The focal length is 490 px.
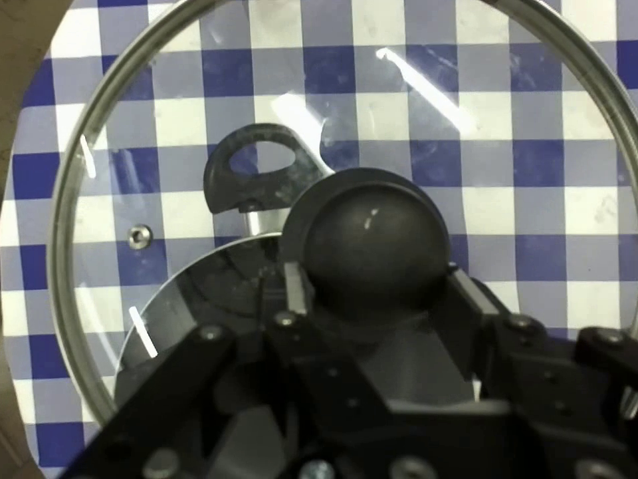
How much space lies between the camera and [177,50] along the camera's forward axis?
20.7 cm

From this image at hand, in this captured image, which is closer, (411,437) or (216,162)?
(411,437)

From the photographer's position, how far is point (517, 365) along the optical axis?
0.105m

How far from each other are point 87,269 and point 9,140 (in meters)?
1.158

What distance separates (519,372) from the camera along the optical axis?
103mm

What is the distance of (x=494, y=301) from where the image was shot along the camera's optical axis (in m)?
0.146

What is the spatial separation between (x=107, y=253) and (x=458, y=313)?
147mm

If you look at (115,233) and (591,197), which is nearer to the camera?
(115,233)

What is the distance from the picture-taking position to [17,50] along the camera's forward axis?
3.675ft

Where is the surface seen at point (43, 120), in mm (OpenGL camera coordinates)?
(-243, 105, -412)

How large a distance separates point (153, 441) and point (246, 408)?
0.117ft

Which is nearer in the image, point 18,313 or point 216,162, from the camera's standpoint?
point 216,162

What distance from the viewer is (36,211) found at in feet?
1.364

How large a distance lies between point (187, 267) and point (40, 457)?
1.159 ft

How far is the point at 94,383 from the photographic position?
0.204 meters

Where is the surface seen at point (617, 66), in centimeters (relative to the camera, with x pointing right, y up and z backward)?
(24.7, 14.5, -43.0)

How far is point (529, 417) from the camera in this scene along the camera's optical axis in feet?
0.296

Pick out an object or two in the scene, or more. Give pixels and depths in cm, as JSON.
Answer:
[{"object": "pot", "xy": [205, 279], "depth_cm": 20.8}]
